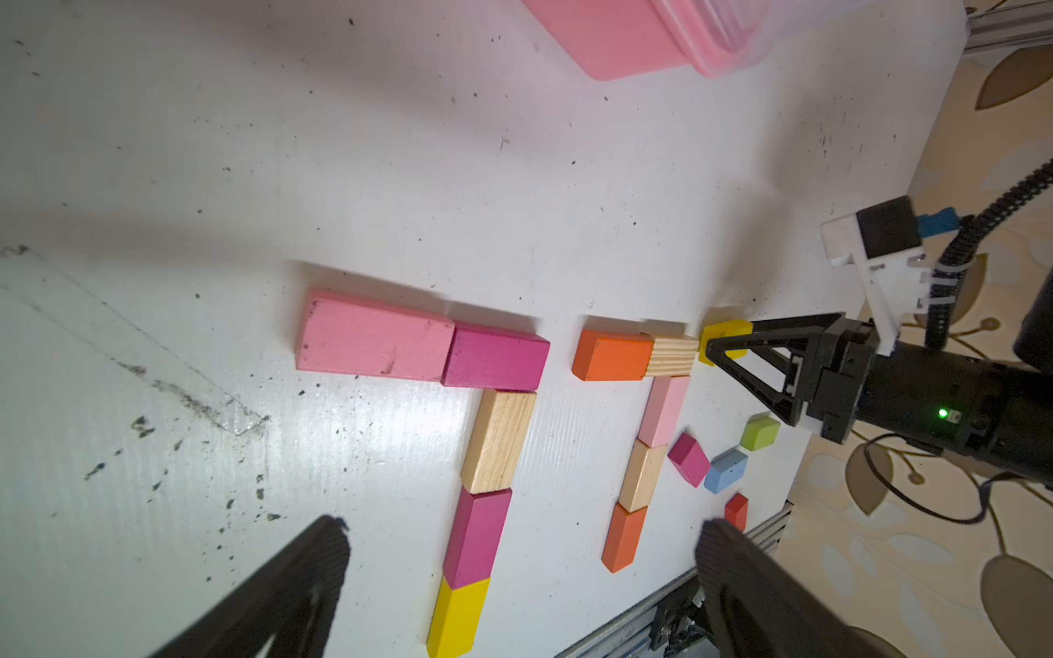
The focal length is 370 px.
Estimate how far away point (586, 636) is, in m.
0.374
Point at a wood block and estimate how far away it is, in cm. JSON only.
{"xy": [506, 409], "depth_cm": 20.7}
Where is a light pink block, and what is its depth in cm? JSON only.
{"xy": [667, 398], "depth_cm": 29.8}
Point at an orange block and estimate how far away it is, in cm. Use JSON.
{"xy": [612, 357], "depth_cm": 24.4}
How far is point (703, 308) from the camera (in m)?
0.315
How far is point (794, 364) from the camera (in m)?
0.319
